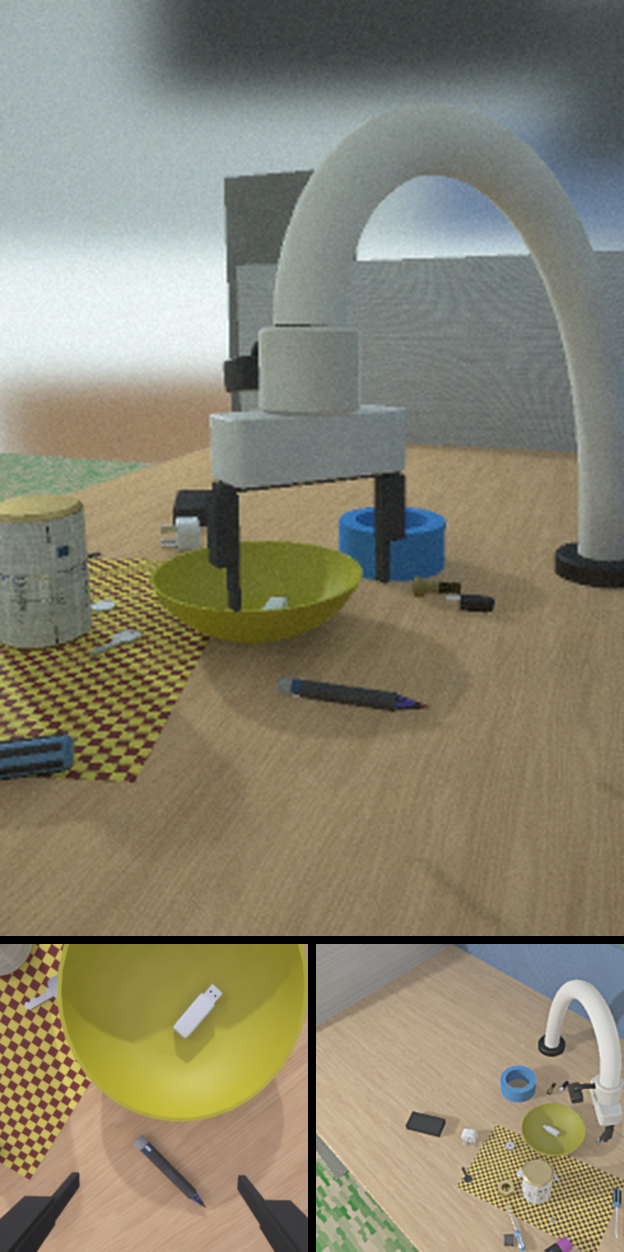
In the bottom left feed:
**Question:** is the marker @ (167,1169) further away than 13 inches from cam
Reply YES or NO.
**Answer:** NO.

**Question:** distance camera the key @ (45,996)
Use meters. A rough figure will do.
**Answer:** ~0.19 meters.

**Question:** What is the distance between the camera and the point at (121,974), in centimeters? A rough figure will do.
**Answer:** ~17 centimeters.

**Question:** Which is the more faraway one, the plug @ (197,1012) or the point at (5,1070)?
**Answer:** The point at (5,1070).

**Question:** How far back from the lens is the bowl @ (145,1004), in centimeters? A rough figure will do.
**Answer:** ~18 centimeters.

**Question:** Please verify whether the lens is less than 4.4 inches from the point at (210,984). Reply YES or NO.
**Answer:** NO.

